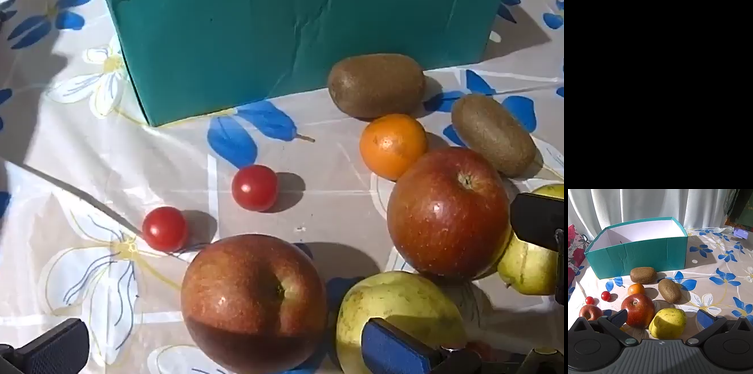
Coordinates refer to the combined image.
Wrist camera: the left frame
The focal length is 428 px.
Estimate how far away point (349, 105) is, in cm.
26.0
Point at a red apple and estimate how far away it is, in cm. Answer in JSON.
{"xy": [254, 304], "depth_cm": 16.8}
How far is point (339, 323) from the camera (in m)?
0.18
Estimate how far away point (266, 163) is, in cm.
26.6
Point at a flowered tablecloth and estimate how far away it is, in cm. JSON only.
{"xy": [86, 161], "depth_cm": 28.2}
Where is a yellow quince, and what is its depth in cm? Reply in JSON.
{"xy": [405, 300], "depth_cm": 16.8}
